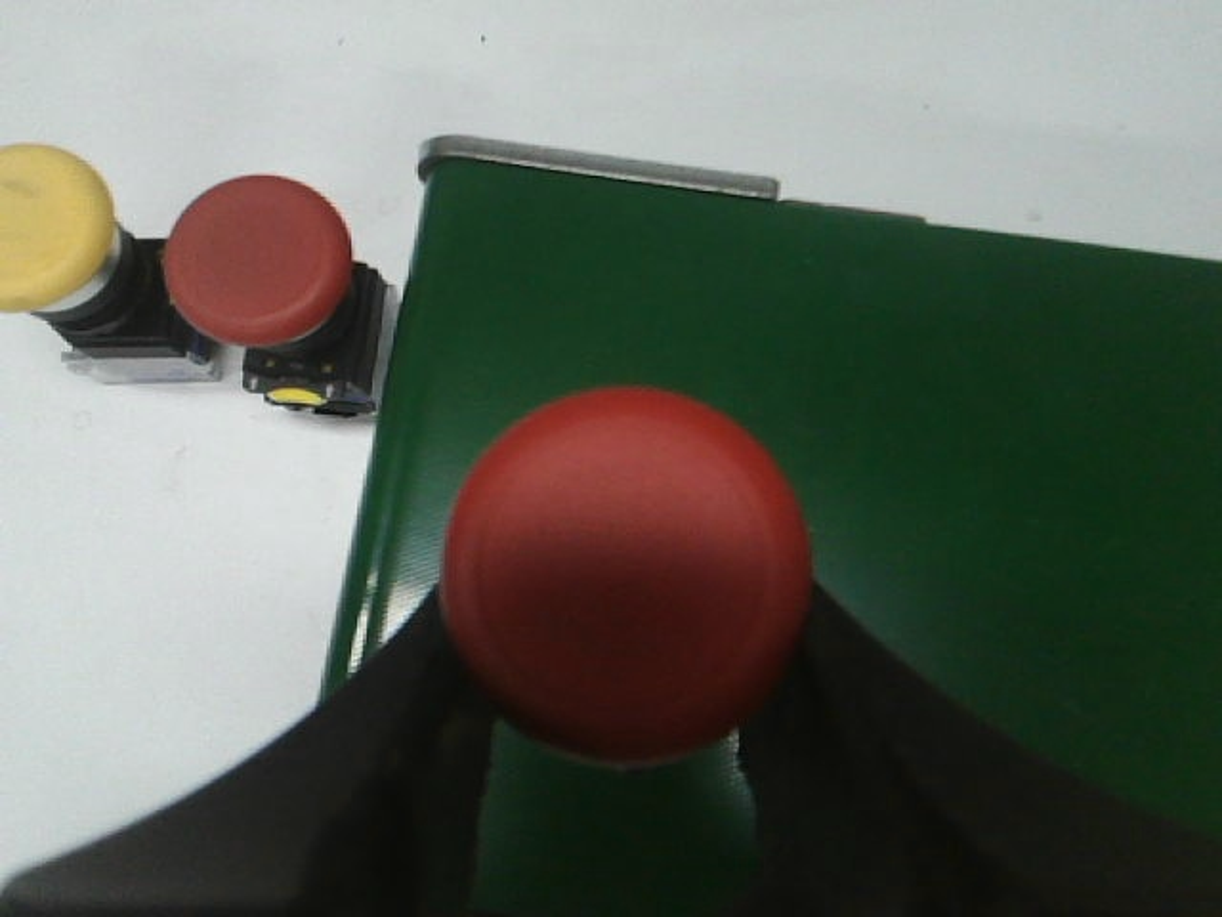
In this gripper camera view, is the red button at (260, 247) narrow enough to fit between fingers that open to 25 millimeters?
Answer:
no
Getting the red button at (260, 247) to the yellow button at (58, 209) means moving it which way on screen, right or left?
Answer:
left
